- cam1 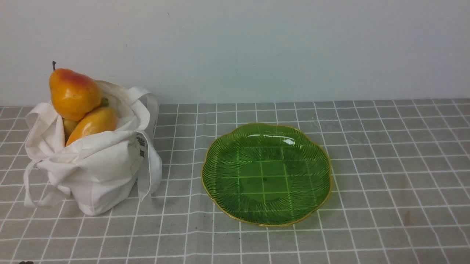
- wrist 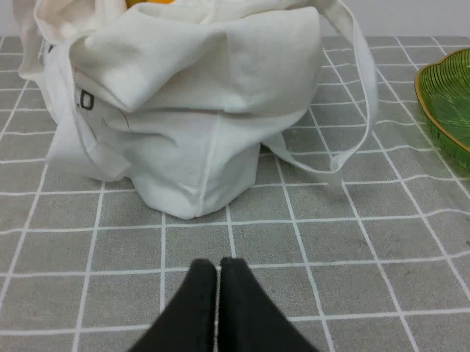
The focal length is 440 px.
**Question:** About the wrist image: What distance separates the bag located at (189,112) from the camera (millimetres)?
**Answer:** 249 mm from the camera.

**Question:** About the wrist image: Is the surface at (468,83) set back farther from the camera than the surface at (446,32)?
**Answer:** No.

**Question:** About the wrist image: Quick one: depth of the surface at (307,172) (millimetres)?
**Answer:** Its depth is about 372 mm.

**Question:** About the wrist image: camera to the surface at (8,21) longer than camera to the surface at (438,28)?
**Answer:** No.

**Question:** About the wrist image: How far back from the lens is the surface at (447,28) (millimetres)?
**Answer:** Roughly 604 mm from the viewpoint.

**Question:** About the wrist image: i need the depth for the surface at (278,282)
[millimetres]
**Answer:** 287 mm or so.

